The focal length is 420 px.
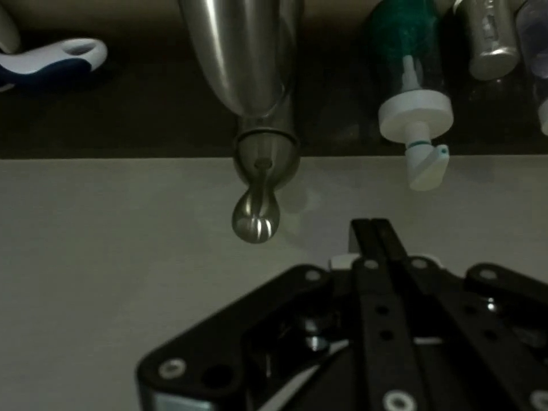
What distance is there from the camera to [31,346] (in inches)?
16.08

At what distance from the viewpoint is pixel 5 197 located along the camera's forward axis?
0.43m

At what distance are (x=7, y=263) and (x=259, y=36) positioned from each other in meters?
0.39

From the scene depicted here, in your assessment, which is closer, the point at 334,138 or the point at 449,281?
the point at 449,281

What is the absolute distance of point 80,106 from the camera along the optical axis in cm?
44.0

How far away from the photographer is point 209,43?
15.1 centimetres

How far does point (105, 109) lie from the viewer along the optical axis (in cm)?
43.8

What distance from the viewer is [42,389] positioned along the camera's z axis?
0.41 metres

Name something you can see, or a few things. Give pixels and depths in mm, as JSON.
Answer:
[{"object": "wall", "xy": [101, 256], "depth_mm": 416}, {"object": "small metal cylinder", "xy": [492, 57], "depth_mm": 326}]

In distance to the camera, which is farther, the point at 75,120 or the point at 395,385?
the point at 75,120

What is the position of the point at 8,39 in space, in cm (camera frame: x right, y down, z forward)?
(-22.9, -14.4, 37.7)

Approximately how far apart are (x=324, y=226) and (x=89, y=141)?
0.822 ft

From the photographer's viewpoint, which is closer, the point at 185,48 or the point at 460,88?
the point at 460,88

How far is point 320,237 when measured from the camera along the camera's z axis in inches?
15.94

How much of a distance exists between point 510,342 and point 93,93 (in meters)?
0.45

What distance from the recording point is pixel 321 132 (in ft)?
1.40

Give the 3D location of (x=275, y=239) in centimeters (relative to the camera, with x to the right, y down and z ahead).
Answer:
(0.2, 3.3, 40.7)

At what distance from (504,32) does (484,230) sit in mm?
178
